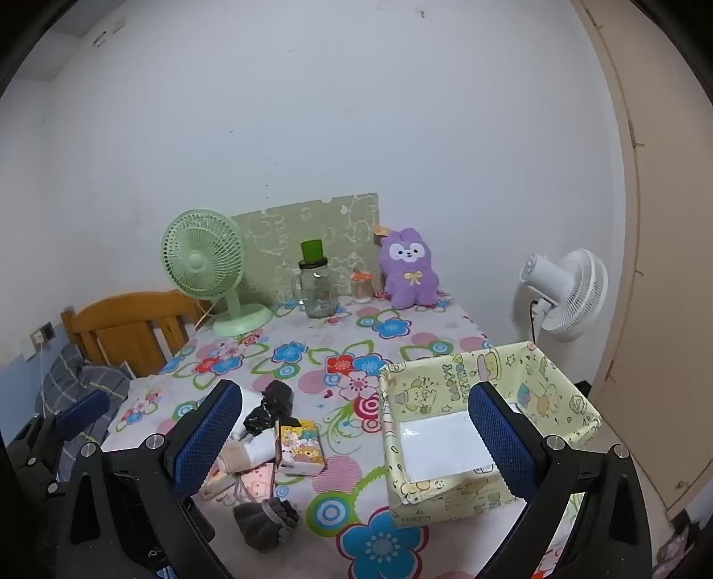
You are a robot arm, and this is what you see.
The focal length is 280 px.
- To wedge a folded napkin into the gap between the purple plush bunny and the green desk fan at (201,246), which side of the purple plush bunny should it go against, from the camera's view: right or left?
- left
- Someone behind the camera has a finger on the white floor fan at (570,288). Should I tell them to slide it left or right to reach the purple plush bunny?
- left
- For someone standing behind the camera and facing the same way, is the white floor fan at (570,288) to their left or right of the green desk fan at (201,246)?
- right
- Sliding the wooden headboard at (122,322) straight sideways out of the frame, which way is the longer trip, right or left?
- right
